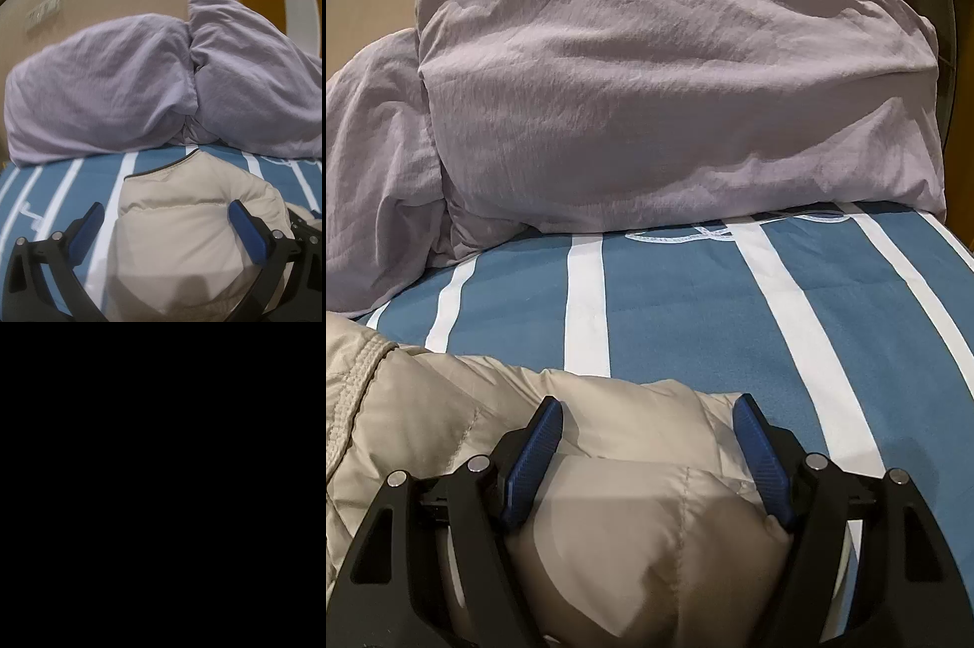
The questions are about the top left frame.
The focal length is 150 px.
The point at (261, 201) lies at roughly one hundred nineteen millimetres from the camera.
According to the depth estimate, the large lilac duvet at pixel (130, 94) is two hundred sixty-one millimetres from the camera.
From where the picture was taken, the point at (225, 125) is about two hundred seventy-seven millimetres away.
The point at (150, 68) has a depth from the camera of two hundred forty-eight millimetres.
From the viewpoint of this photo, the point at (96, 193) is two hundred fifty-seven millimetres away.
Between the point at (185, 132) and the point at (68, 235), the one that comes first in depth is the point at (68, 235).
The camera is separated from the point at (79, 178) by two hundred eighty-seven millimetres.
